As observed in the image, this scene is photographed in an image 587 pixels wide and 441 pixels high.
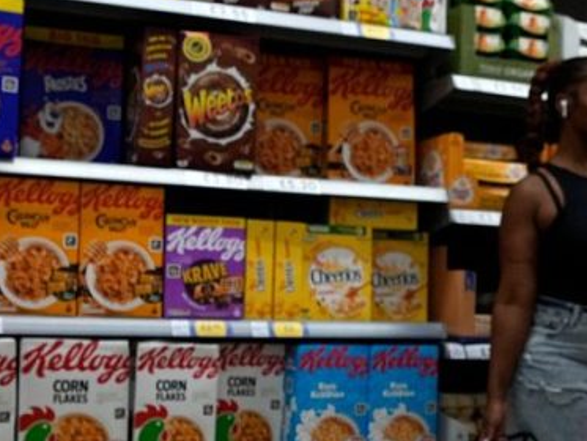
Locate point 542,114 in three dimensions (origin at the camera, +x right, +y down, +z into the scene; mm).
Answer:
(757, -323, 2983)

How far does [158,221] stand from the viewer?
3023mm

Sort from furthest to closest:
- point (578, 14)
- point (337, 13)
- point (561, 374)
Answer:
point (578, 14), point (337, 13), point (561, 374)

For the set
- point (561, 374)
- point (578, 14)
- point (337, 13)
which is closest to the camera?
point (561, 374)

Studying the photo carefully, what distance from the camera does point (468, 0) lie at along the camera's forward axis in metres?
3.34

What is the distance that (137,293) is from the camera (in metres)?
2.99

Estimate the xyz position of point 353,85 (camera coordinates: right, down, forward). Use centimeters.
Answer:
(20, -44, 329)

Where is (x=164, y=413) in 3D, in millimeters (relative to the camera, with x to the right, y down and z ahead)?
(-377, 569, 2927)

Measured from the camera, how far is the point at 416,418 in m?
3.15

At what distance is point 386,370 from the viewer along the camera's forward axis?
3.13 meters

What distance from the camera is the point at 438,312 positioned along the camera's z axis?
3326 mm

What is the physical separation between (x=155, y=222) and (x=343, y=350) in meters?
0.70

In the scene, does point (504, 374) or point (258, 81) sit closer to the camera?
point (504, 374)

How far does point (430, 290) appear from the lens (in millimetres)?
3399

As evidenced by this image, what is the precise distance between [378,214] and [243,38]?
2.28 feet

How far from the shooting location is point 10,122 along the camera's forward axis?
287cm

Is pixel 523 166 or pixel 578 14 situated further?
pixel 578 14

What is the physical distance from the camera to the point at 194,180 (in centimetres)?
297

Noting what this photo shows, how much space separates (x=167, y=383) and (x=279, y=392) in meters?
0.37

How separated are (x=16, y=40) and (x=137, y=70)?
0.37 m

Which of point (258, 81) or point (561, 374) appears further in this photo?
point (258, 81)

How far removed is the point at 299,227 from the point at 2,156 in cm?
90

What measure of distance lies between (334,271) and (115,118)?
0.84m
